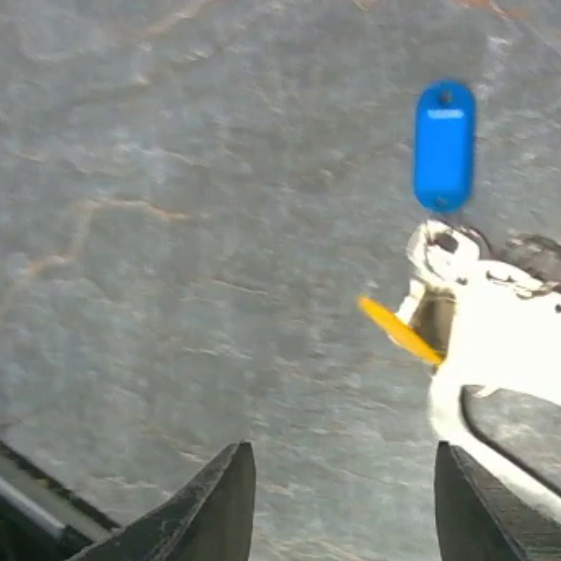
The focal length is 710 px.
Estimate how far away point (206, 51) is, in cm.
33.2
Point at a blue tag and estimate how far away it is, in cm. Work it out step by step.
Location: (444, 123)
Endpoints: (440, 212), (447, 80)
Size in pixels = √((447 - 440)² + (212 - 80)²) = 132 px
Real size ≈ 4.9 cm
Distance from the camera = focal length × real size / size in pixels = 710 × 4.9 / 132 = 26.4 cm
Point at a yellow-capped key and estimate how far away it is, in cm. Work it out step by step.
Location: (405, 336)
Endpoints: (361, 297), (436, 364)
Size in pixels = √((436 - 361)² + (364 - 297)²) = 101 px
Real size ≈ 4.0 cm
Distance from the camera = focal length × real size / size in pixels = 710 × 4.0 / 101 = 28.1 cm
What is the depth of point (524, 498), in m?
0.268
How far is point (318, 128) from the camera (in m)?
0.303
